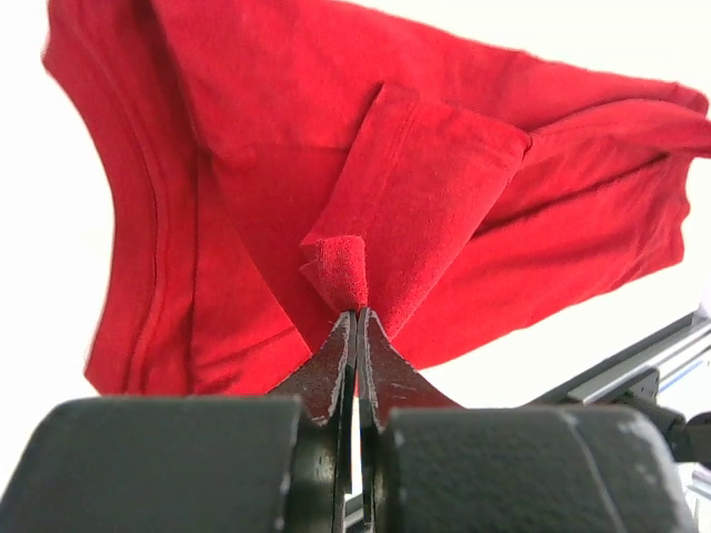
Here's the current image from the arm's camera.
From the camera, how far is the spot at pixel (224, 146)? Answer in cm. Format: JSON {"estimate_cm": 22.0}
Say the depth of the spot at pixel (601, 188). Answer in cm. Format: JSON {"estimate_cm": 42.3}
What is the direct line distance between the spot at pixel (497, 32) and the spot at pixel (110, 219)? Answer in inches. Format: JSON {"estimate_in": 11.5}
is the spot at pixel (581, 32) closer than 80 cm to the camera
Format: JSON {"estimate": true}
